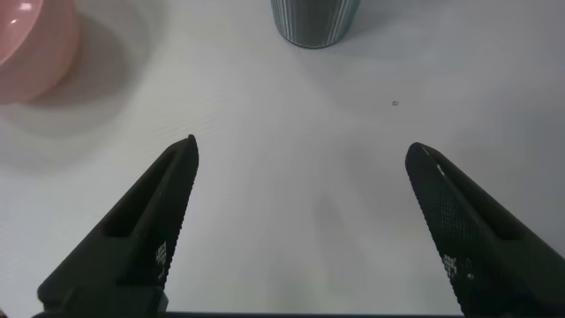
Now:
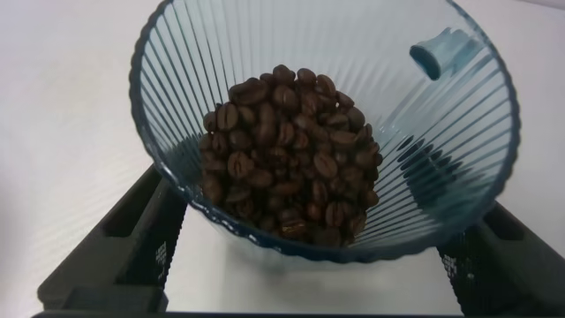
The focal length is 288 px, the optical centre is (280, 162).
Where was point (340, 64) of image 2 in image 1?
out of view
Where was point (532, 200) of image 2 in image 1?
[491, 33]
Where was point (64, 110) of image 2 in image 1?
out of view
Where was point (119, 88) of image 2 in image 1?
out of view
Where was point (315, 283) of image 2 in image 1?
[322, 57]
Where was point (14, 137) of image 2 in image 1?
out of view
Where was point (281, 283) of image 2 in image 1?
[303, 54]
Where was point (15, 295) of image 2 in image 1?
[170, 40]
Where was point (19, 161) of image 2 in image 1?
out of view
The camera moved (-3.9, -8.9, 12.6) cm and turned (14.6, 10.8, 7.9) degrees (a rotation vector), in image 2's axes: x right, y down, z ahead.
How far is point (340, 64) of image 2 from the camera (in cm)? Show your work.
In image 1: out of view, so can't triangulate
Depth by eye ≈ 14.1 cm
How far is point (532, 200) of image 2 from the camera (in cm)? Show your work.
In image 1: (491, 33)
Lens distortion: small
With the camera's turn undone = (491, 33) rotated by (-14.6, -10.8, -7.9) degrees = (393, 103)
Shift in x = 393 - 532 = -139 px
Pixels from centre = 393 - 280 = 113 px
Depth = (focal length × move right - pixels from centre × move ahead) / shift = (288 × (-3.9) - 113 × 12.6) / (-139) = (-1123.2 - 1423.8) / (-139) = -2547 / (-139) = 18.3 cm
